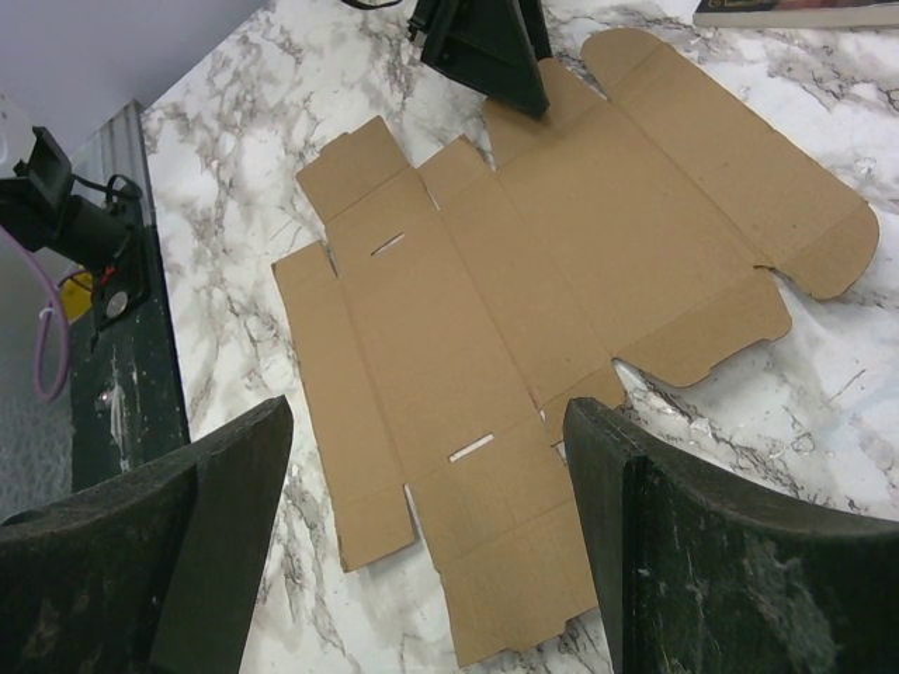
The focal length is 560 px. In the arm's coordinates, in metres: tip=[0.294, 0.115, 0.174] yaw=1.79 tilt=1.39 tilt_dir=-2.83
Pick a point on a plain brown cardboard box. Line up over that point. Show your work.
Plain brown cardboard box: at (625, 230)
Where the gripper would land: (574, 510)
Error right in the image ≈ 0.051 m
Error up in the image ≈ 0.158 m
Image right, in the arm's axes = (cos(yaw), sin(yaw)) = (cos(1.79), sin(1.79)) = (-0.217, 0.976)
Image up, in the arm's axes = (-sin(yaw), cos(yaw)) = (-0.976, -0.217)
Move = error right × image right + error up × image up = 0.051 × (-0.217, 0.976) + 0.158 × (-0.976, -0.217) = (-0.165, 0.015) m
Target = tip + move = (0.294, 0.115) + (-0.165, 0.015) = (0.129, 0.130) m
Length of the move = √((-0.165)² + 0.015²) = 0.166 m
Already lined up (within 0.02 m)? 0.166 ≥ 0.02, so no
